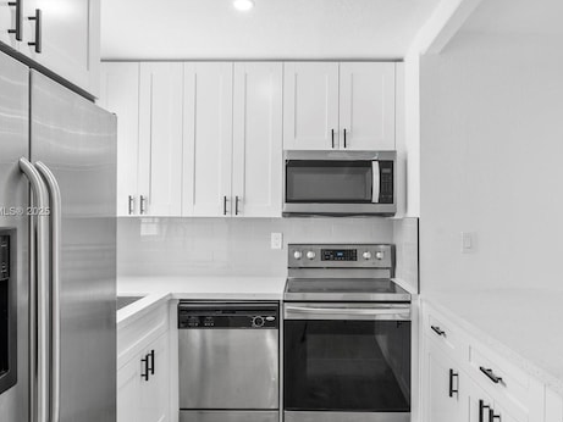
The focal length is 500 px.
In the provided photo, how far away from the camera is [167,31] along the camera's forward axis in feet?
8.91

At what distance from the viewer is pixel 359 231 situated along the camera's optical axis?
3.44 metres

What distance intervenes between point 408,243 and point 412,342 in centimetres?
57

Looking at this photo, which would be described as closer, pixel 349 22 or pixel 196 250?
pixel 349 22

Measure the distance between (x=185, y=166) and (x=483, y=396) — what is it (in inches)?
84.1

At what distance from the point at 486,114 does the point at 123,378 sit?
2273 millimetres

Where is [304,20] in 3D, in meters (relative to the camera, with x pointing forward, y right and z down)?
(2.55, 0.12, -0.98)

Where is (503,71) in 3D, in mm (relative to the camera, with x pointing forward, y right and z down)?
(2729, 1223, -769)

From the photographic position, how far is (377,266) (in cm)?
337

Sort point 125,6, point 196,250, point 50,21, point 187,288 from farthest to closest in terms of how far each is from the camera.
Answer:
point 196,250, point 187,288, point 125,6, point 50,21

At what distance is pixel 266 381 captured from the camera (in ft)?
9.16

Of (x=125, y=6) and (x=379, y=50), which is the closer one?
(x=125, y=6)

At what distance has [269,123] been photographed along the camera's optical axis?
3.15 meters

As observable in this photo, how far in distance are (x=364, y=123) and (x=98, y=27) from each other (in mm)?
1754

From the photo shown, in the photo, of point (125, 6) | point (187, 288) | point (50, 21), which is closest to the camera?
point (50, 21)

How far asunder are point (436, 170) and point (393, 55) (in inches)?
33.3

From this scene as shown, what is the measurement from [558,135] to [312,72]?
1466 mm

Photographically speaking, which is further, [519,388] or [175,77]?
[175,77]

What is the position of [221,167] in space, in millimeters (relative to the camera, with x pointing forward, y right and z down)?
(3161, -380, -275)

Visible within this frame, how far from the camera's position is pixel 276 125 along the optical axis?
10.3 feet

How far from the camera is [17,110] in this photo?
1.08 m

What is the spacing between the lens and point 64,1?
1.57m

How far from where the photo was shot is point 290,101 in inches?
123
